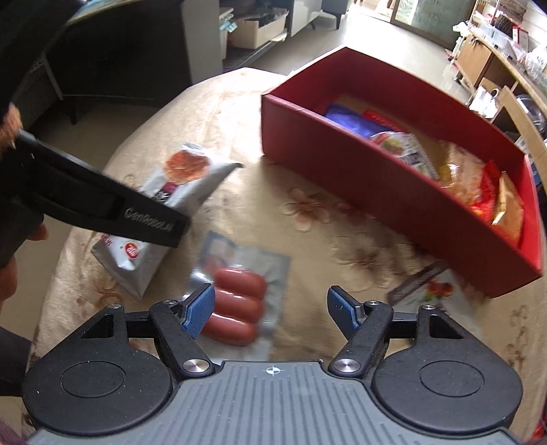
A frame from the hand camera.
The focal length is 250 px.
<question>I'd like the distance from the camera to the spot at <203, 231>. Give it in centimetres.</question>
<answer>I'd estimate 19.8 centimetres.</answer>
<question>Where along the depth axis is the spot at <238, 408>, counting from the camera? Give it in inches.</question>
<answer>About 1.7 inches from the camera.</answer>
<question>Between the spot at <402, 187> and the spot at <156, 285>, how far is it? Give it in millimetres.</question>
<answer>Somewhere around 195 millimetres.</answer>
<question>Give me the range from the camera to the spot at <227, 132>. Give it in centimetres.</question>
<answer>25.0 centimetres.</answer>
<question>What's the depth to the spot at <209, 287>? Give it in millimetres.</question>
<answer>The spot at <209, 287> sits about 118 millimetres away.</answer>
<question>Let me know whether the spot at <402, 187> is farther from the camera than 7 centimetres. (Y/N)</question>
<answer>Y</answer>
